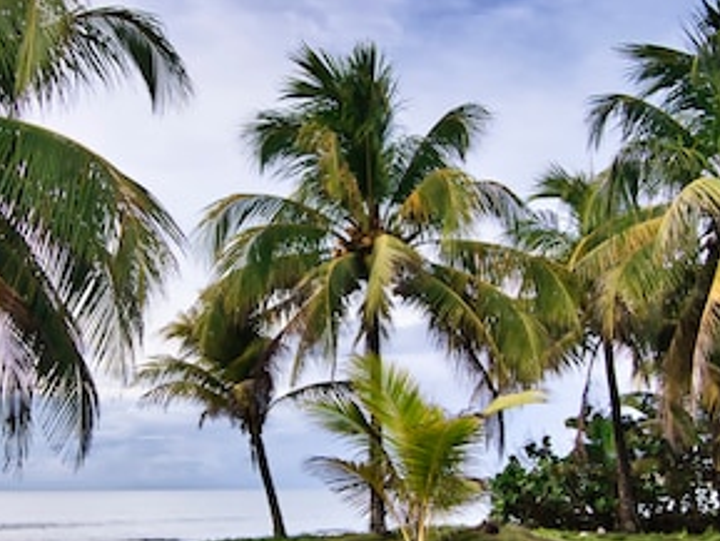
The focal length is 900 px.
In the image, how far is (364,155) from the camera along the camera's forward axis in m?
13.9

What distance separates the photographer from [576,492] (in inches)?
657

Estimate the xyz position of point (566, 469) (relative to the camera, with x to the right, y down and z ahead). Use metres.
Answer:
(3.65, 3.59, 16.71)

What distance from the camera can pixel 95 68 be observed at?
9831 mm

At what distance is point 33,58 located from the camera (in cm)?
791

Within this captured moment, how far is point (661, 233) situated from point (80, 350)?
25.8 ft

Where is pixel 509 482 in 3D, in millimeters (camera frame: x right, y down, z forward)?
(2695, 3907, 16992)

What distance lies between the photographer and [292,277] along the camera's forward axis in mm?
13899

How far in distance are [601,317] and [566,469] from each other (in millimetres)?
3191

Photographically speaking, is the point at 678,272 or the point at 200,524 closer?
the point at 678,272

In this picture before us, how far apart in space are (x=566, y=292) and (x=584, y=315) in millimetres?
2372

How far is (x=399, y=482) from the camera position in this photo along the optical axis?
30.1 feet

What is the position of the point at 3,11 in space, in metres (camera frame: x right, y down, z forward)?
(-3.45, -2.51, 8.35)

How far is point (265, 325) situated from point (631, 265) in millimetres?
6065

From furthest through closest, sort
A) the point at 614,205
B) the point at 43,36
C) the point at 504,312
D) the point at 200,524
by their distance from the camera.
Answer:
the point at 200,524 > the point at 614,205 > the point at 504,312 > the point at 43,36

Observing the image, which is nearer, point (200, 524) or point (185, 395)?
point (185, 395)

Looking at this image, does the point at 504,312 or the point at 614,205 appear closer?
the point at 504,312

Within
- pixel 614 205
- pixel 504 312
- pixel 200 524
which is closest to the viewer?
pixel 504 312

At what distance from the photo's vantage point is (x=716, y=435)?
15897mm

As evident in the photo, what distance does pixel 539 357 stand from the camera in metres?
12.9

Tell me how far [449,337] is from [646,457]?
5.01 meters

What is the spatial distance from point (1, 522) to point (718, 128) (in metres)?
25.7

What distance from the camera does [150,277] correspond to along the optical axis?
865 cm
